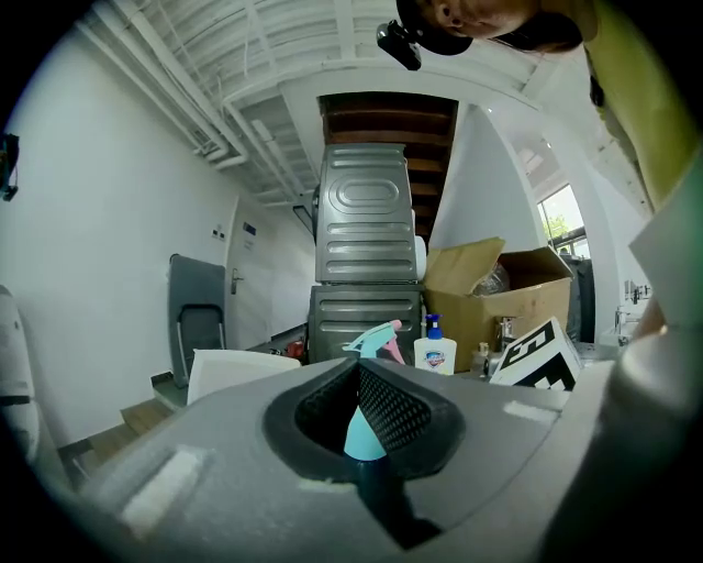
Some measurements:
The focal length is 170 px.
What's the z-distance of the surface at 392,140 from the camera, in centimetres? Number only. 127.6
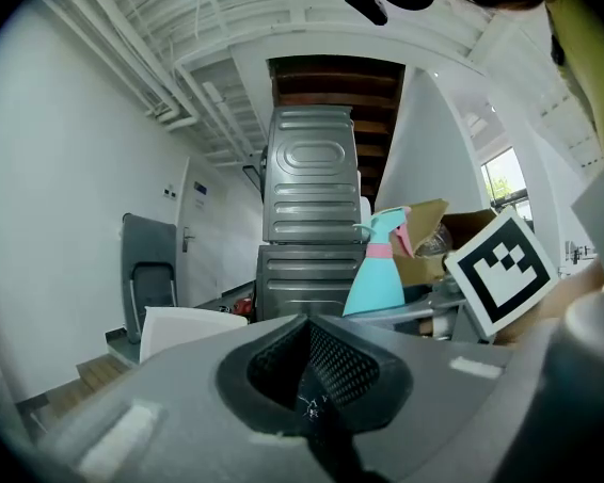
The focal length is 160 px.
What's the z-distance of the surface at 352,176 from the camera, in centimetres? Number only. 75.2
